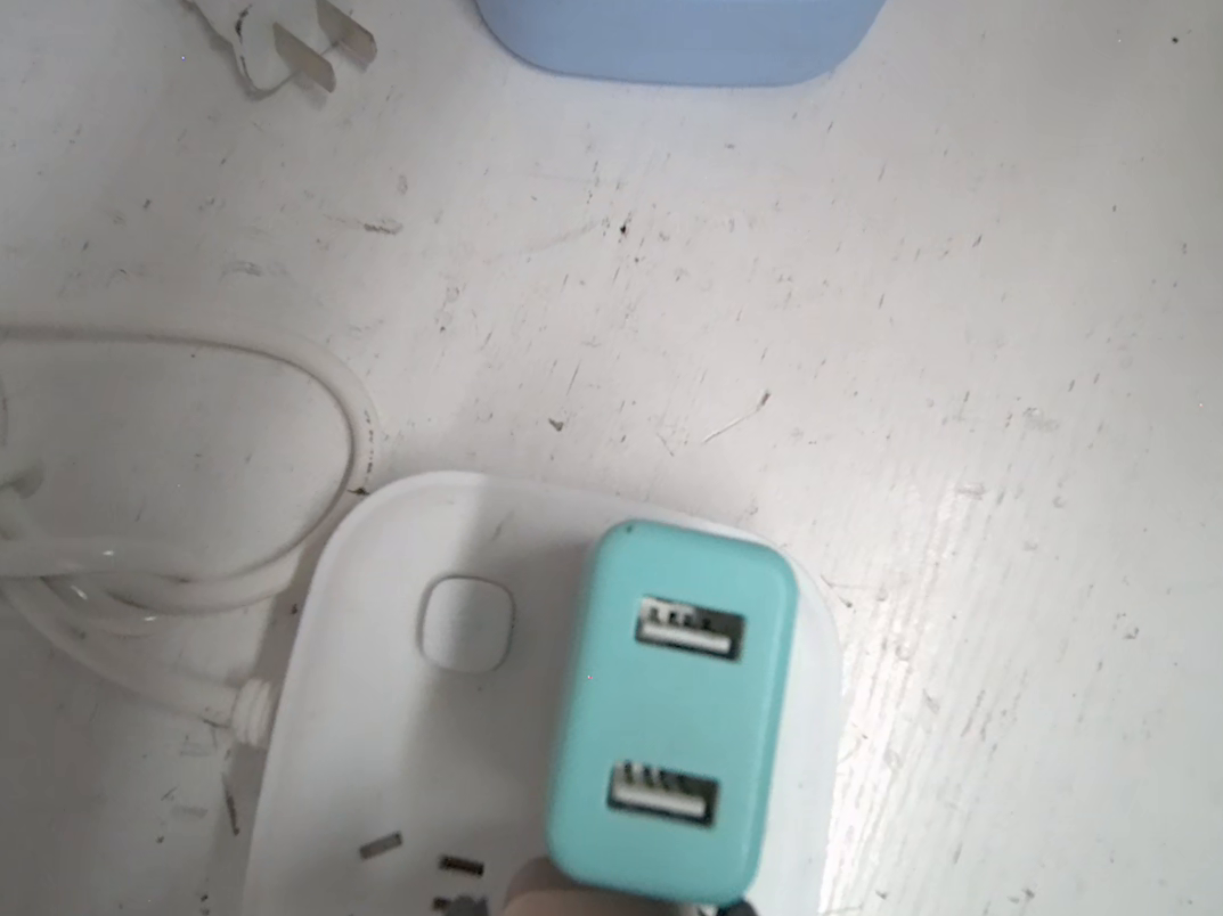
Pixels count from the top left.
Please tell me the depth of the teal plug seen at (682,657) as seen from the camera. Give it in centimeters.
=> Roughly 9.7 cm.
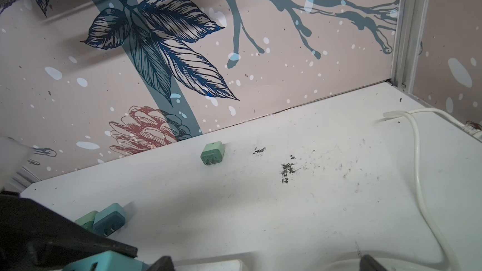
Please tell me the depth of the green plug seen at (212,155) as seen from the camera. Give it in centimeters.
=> Roughly 40.0 cm.
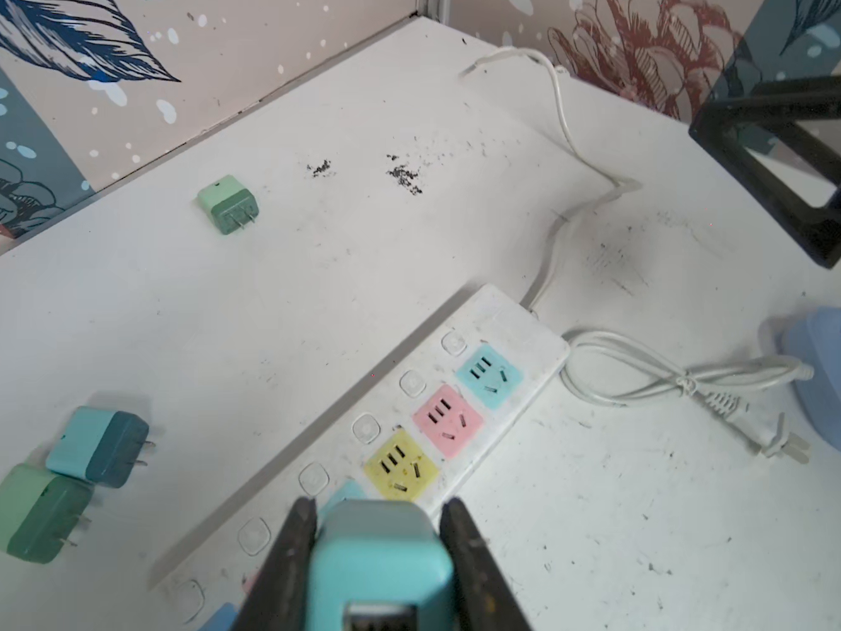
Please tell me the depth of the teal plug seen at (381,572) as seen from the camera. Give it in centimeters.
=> Roughly 7.1 cm.
